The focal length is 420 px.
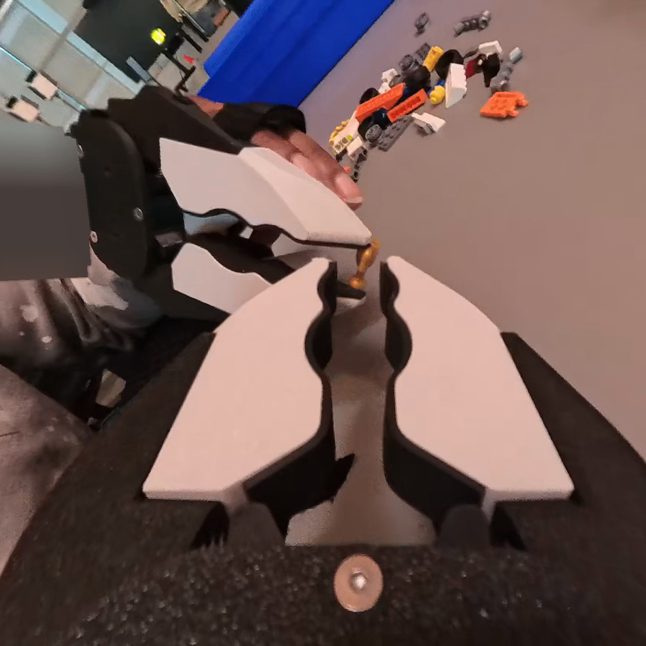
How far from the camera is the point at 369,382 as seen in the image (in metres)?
0.217

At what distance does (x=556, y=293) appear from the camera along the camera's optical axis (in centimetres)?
16.2

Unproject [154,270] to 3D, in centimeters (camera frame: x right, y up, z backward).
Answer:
(-7.8, 2.6, -20.2)

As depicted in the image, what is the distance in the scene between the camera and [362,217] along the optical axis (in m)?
0.297

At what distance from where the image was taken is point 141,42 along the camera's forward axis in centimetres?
486.2

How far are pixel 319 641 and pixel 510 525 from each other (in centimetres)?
3.0

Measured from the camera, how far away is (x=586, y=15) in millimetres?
221

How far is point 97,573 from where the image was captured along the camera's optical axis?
0.195 feet

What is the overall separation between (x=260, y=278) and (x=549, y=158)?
0.156 meters

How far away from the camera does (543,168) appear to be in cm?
19.4

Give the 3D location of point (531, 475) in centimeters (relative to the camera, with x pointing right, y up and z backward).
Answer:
(3.3, -2.4, -6.5)

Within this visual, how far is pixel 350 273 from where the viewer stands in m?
0.270

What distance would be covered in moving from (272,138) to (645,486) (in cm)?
17.0

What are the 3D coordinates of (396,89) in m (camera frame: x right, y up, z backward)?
(0.064, 0.200, -0.333)

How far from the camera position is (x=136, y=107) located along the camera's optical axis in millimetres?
165
